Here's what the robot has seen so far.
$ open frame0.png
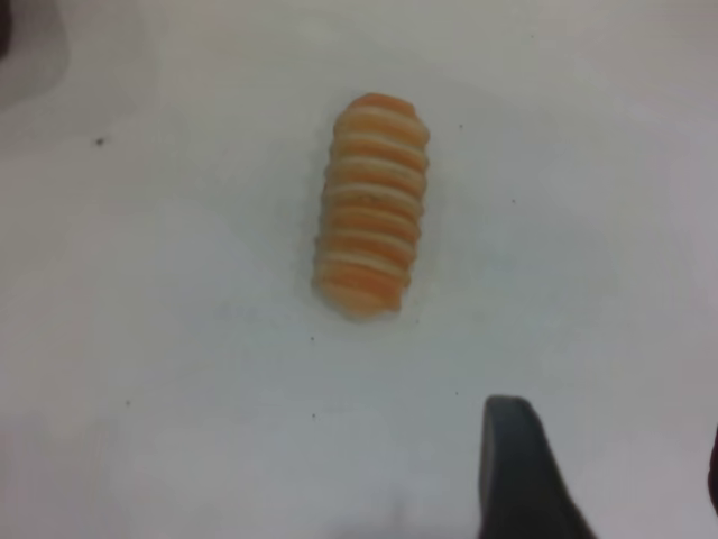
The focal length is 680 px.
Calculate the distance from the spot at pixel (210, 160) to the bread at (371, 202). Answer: As the crow flies, the spot at pixel (210, 160) to the bread at (371, 202) is 11.9 centimetres.
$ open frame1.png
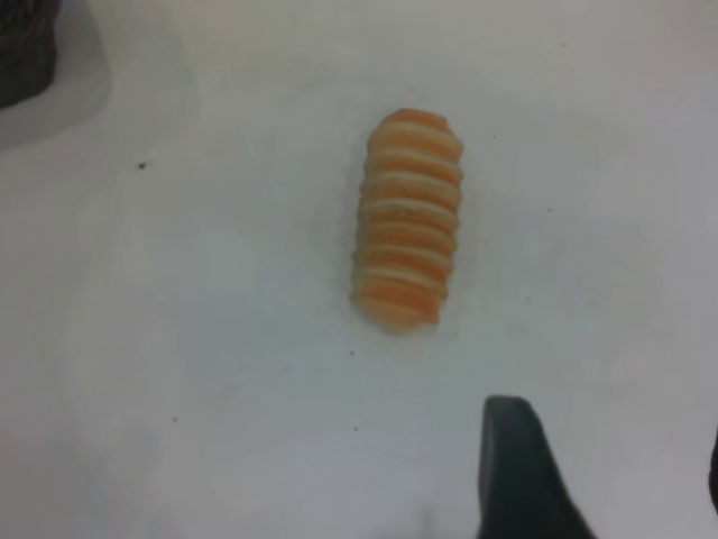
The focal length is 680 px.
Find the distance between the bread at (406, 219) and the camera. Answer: Looking through the camera, the bread at (406, 219) is about 40.6 centimetres away.
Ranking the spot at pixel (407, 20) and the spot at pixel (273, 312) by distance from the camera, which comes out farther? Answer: Of the spot at pixel (407, 20) and the spot at pixel (273, 312), the one sitting further away is the spot at pixel (407, 20).
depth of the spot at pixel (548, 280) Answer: Measured from the camera, the spot at pixel (548, 280) is 44.0 centimetres away.
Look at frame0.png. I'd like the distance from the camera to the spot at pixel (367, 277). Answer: The distance between the lens and the spot at pixel (367, 277) is 38.9 centimetres.
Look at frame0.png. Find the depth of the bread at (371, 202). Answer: Looking through the camera, the bread at (371, 202) is about 40.3 centimetres away.
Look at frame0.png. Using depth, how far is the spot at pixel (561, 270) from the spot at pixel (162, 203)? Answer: The estimated distance from the spot at pixel (162, 203) to the spot at pixel (561, 270) is 26.0 centimetres.
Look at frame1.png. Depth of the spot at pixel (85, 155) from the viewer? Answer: By my estimate, the spot at pixel (85, 155) is 46.0 centimetres from the camera.
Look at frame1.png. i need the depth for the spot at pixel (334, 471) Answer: Looking through the camera, the spot at pixel (334, 471) is about 39.3 centimetres away.
